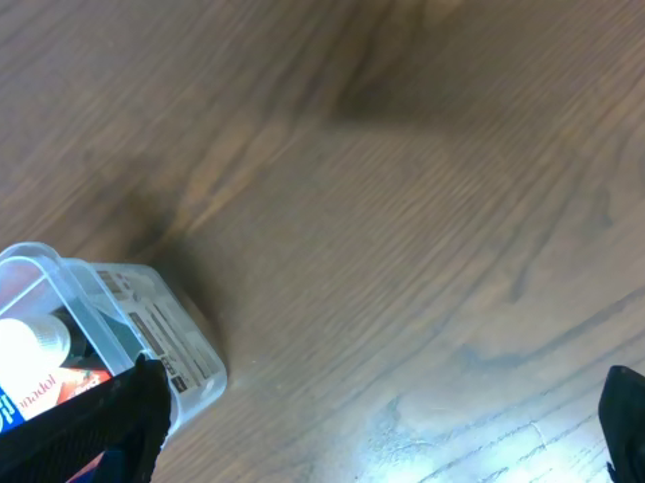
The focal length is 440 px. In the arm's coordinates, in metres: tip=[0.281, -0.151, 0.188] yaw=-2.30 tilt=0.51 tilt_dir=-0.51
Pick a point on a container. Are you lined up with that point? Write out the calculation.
Container: at (114, 301)
Going straight down, the gripper lands at: (420, 314)
Error right in the image ~ -0.167 m
Error up in the image ~ 0.011 m
Image right, in the arm's axes = (cos(yaw), sin(yaw)) = (cos(-2.30), sin(-2.30)) = (-0.666, -0.746)
Image up, in the arm's axes = (-sin(yaw), cos(yaw)) = (0.746, -0.666)
Move = error right * image right + error up * image up = -0.167 * (-0.666, -0.746) + 0.011 * (0.746, -0.666) = (0.119, 0.117) m
Goal = tip + move = (0.281, -0.151) + (0.119, 0.117) = (0.400, -0.034) m
Distance to move = sqrt(0.119**2 + 0.117**2) = 0.167 m
Lined up (within 0.02 m)? 0.167 >= 0.02, so no
